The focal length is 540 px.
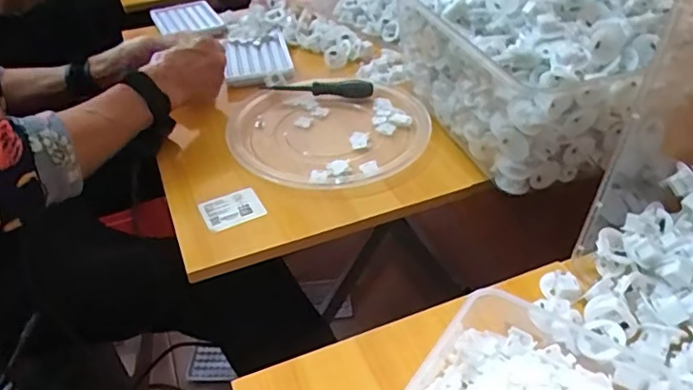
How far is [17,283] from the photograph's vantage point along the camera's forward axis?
1.813ft

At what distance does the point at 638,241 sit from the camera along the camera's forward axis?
1.421 feet

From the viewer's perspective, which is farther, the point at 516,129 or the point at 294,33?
the point at 294,33

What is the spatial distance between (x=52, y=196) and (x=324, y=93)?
0.356m

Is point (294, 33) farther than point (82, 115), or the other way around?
point (294, 33)

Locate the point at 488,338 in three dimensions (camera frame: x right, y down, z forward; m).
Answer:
(0.104, 0.105, 0.393)

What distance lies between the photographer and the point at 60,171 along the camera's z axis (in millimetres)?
463

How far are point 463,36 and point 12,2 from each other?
95.2cm

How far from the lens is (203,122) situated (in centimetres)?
70.5

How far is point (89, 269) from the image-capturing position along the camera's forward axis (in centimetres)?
58.2

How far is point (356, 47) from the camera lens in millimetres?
811

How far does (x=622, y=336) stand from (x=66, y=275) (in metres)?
0.529

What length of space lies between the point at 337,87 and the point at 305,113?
0.061 metres

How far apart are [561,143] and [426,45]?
20.2cm

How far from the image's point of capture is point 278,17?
896 millimetres

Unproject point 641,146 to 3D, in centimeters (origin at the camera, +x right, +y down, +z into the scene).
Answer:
(27.5, -4.6, 50.2)

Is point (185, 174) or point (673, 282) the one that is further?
point (185, 174)

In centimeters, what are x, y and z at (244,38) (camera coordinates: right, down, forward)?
(-16.0, -24.6, 84.4)

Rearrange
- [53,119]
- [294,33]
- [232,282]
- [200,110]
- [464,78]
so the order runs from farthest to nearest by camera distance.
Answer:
1. [294,33]
2. [200,110]
3. [232,282]
4. [464,78]
5. [53,119]

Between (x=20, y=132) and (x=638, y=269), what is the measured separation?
51.7cm

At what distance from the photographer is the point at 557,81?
0.457 metres

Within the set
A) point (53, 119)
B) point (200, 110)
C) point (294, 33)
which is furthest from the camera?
point (294, 33)

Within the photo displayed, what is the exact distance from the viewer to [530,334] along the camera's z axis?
15.66 inches
